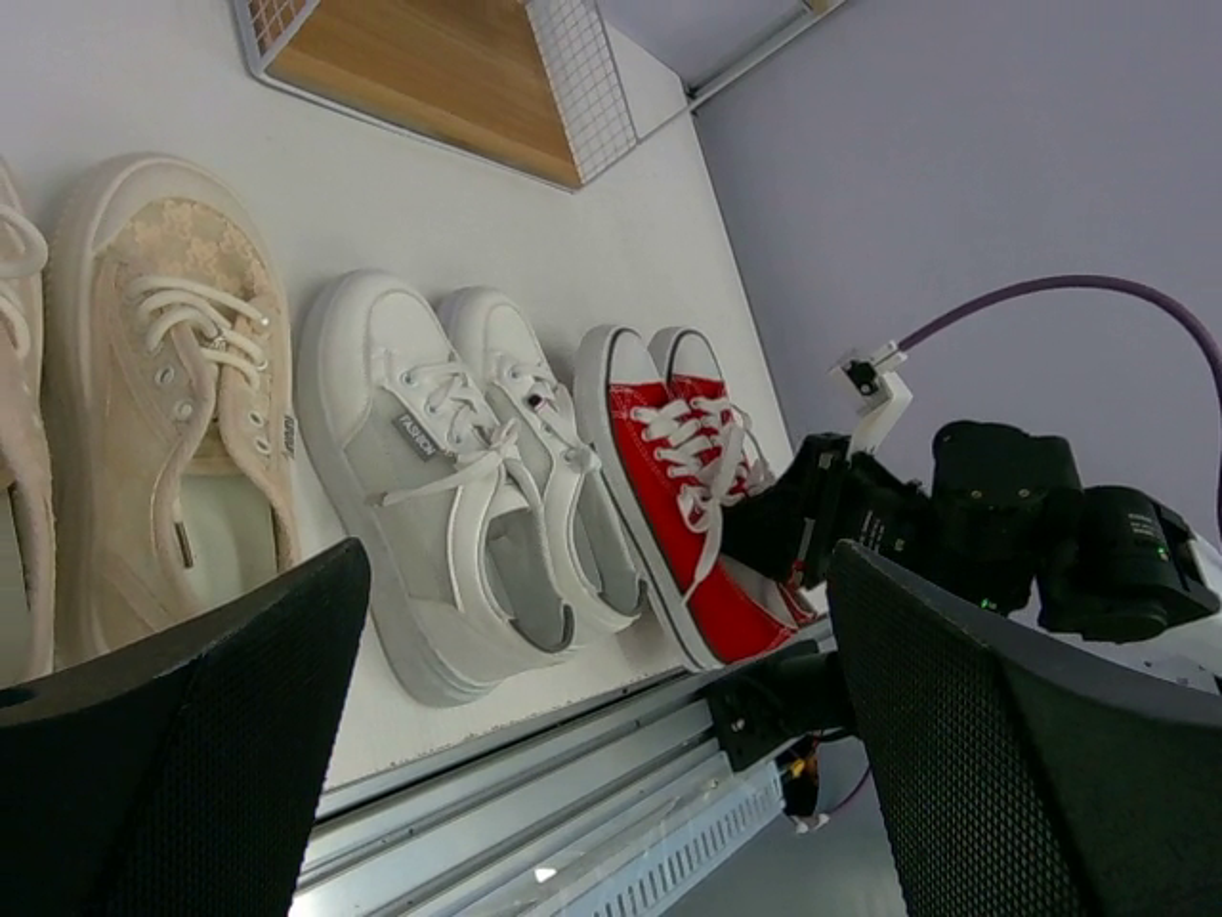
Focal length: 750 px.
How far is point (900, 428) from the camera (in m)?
0.902
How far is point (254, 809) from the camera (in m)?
0.100
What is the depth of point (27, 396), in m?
0.234
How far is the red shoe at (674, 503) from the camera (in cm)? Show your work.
True size ~ 24.1 cm
Endpoints: (599, 330), (742, 659)
Size in pixels = sqrt((742 - 599)**2 + (659 - 330)**2) = 359 px
Depth = focal length * true size / size in pixels = 750 * 24.1 / 359 = 50.3 cm
